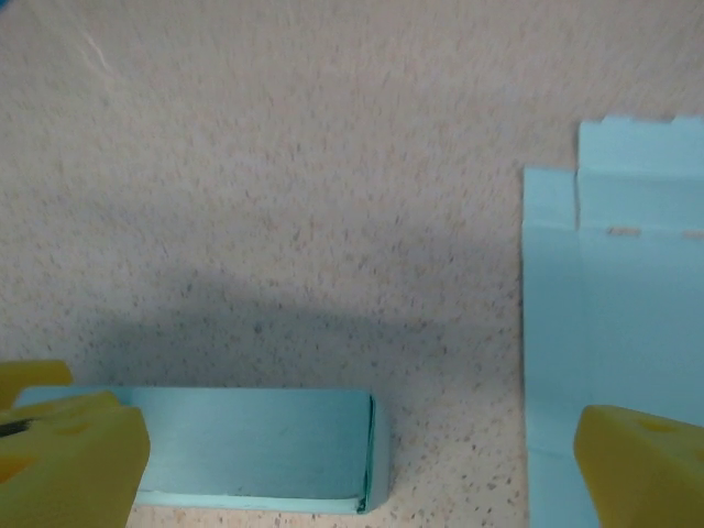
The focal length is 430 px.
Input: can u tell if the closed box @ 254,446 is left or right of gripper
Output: Left, no doubt.
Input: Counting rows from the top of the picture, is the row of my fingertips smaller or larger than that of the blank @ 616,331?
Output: The row number is larger for the fingertips.
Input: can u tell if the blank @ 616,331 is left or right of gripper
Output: Right, no doubt.
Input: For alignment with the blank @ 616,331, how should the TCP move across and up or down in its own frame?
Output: Move 0.157 metres to the right and 0.076 metres down.
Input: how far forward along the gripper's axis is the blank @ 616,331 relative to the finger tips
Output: The blank @ 616,331: 0.147 metres.
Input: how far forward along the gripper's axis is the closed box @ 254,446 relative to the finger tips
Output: Looks like 0.045 metres.
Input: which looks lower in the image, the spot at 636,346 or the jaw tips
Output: In the image, the jaw tips appear lower than the spot at 636,346.
